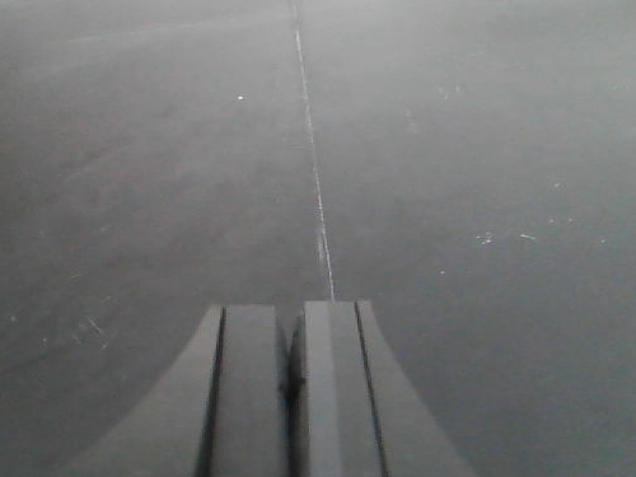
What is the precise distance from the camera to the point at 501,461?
236 mm

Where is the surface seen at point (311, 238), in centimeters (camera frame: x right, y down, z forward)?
(-0.4, 0.0, 33.8)

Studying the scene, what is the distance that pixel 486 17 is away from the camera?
1.750 feet

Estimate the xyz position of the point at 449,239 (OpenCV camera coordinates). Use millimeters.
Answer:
(67, 0, 326)

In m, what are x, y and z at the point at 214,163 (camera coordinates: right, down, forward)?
(-0.068, -0.049, 0.405)

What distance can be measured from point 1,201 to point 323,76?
248 mm

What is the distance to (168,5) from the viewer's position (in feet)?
2.127

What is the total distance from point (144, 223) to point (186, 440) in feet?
0.985

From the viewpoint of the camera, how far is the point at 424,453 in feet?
0.259

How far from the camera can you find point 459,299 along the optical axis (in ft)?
0.967

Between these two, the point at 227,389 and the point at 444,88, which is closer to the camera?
the point at 227,389

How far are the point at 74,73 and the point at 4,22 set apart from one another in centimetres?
19.9

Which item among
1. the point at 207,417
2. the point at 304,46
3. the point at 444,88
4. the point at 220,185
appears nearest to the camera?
the point at 207,417

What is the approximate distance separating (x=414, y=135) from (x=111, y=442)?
0.350m

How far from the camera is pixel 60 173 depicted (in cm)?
41.6

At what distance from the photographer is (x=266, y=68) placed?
50.9 cm

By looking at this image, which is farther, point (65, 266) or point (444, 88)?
point (444, 88)

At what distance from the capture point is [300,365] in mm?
96

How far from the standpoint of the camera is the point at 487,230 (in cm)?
32.9

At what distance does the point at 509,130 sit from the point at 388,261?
0.139 m

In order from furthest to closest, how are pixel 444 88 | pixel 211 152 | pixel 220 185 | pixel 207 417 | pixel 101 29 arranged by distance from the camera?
pixel 101 29, pixel 444 88, pixel 211 152, pixel 220 185, pixel 207 417

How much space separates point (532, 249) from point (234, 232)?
0.155 m

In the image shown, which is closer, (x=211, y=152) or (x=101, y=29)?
(x=211, y=152)
